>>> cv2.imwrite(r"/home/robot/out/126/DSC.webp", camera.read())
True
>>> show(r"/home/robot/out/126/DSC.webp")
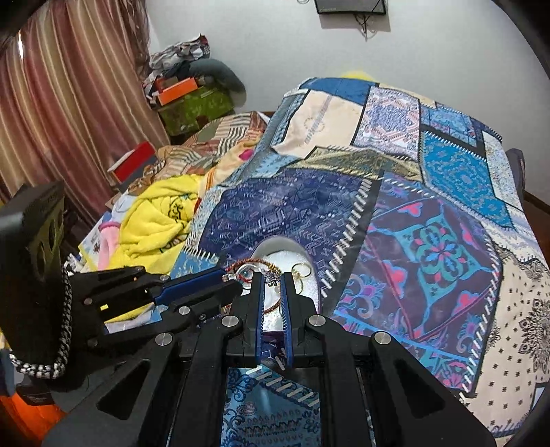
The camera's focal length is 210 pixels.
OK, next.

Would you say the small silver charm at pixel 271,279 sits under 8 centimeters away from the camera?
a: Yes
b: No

b

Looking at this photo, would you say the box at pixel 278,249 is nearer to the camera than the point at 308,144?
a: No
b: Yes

b

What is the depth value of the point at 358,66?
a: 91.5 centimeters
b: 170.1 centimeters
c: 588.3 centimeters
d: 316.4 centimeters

a

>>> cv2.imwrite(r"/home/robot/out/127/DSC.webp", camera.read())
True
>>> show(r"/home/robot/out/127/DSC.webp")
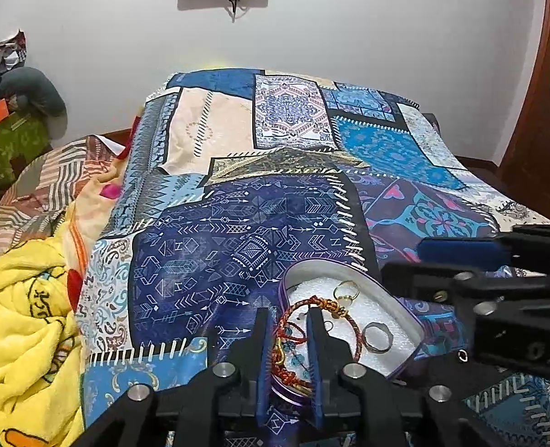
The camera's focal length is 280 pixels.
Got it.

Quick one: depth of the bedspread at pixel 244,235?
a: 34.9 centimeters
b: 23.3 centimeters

b

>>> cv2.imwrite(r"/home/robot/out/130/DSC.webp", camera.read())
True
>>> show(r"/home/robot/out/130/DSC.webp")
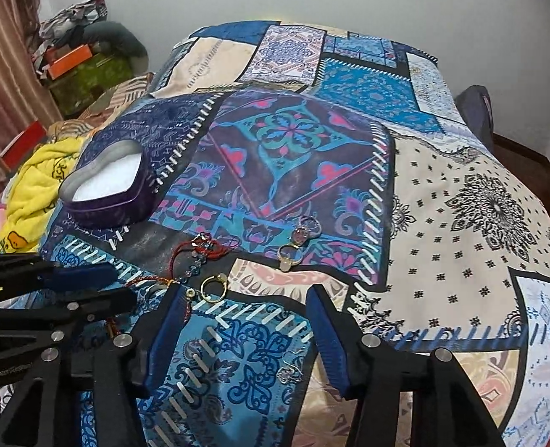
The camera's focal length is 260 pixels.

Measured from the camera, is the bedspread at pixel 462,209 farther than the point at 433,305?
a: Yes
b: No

a

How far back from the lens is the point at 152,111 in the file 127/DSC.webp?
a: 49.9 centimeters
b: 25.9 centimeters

a

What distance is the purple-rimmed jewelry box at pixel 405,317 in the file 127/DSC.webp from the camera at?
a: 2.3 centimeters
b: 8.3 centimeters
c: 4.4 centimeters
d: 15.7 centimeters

d

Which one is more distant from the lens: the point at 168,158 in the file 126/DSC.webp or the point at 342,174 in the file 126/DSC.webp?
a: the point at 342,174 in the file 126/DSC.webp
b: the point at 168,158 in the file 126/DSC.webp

b

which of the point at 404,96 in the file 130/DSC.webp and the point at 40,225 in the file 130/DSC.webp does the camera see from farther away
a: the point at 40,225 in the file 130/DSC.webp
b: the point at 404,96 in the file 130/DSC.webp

b

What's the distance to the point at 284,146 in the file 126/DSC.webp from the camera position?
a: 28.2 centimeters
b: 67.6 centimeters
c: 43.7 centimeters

c

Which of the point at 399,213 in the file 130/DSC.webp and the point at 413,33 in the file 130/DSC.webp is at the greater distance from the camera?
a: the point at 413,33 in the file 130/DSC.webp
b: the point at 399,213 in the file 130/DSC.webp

a

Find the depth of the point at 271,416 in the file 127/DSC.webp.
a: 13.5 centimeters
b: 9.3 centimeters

a

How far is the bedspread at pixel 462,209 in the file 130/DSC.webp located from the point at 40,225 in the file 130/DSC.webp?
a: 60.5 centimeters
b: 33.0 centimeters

a

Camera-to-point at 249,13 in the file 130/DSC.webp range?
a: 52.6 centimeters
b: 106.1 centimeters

b

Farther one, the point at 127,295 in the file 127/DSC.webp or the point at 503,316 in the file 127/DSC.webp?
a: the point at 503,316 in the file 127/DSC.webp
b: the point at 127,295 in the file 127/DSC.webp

b

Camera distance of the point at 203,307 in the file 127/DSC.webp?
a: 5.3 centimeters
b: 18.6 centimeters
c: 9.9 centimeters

b

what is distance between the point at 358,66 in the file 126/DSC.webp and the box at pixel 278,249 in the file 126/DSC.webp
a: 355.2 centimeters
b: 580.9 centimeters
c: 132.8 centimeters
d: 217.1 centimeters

c

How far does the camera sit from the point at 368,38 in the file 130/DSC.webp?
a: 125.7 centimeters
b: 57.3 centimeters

b

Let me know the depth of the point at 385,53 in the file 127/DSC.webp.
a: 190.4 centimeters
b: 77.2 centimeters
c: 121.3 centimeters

c

